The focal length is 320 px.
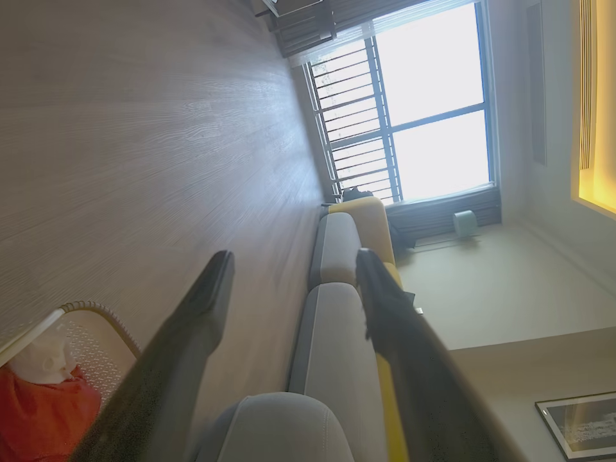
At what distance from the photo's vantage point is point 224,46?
4.900 ft

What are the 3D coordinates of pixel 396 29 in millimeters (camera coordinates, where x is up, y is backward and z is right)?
(2086, -3180, 911)

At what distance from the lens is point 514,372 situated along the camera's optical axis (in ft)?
7.534

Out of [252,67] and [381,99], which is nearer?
[252,67]

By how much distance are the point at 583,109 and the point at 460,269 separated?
1685mm

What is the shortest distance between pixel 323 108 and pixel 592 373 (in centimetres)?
329.2

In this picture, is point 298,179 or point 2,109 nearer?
point 2,109

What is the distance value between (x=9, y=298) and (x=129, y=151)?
0.419 meters

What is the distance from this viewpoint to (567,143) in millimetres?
2698

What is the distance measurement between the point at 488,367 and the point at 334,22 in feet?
10.042

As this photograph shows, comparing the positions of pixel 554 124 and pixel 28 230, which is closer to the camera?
pixel 28 230

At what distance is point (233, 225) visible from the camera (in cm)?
120.9

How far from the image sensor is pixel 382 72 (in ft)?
11.009

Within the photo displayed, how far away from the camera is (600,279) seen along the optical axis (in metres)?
2.509

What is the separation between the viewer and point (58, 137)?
1.830 ft

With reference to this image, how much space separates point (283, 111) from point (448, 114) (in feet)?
6.657

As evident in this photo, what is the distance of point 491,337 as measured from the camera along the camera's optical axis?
2.314 m

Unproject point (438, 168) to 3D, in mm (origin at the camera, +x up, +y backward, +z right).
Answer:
(730, -3670, 1516)

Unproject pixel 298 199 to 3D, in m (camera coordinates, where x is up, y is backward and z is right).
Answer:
(0.234, -2.321, -0.076)

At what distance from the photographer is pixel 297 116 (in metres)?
3.004

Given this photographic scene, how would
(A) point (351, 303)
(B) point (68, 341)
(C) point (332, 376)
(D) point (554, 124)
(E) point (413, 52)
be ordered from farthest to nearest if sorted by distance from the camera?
1. (E) point (413, 52)
2. (D) point (554, 124)
3. (A) point (351, 303)
4. (C) point (332, 376)
5. (B) point (68, 341)

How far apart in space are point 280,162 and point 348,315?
1.063 metres

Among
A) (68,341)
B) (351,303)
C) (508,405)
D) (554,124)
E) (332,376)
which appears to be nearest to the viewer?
(68,341)
